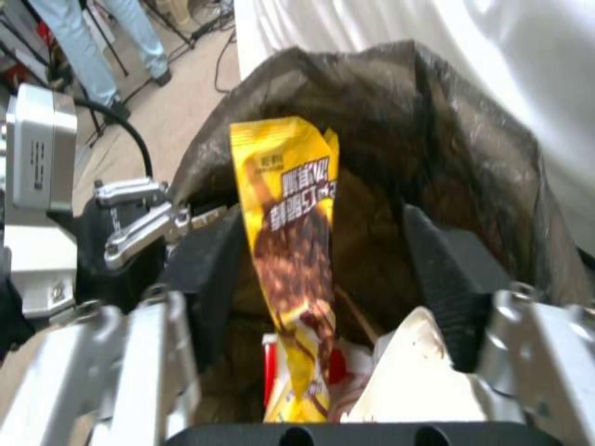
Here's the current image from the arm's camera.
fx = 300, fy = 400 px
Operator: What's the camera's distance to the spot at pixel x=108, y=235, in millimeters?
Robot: Depth: 217 millimeters.
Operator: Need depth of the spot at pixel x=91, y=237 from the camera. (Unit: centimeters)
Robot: It's about 21.0 centimeters away.
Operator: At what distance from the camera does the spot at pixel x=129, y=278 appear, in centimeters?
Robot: Estimated at 20.9 centimeters.
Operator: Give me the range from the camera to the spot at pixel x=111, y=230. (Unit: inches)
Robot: It's 8.7 inches away.
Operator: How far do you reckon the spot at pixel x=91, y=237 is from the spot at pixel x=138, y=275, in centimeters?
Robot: About 3.7 centimeters.
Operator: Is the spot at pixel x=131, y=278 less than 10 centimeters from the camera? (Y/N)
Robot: N.
